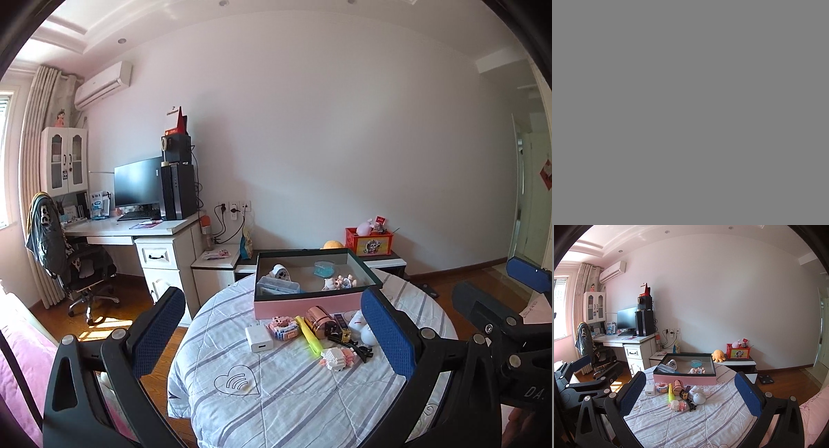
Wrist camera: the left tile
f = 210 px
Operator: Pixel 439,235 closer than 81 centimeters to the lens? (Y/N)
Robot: N
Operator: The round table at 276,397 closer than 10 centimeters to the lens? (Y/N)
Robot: N
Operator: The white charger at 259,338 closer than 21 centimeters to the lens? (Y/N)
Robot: N
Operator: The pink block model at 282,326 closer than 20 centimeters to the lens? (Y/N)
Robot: N
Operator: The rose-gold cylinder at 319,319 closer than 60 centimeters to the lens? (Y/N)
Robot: Y
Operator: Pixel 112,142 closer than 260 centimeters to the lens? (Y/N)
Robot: Y
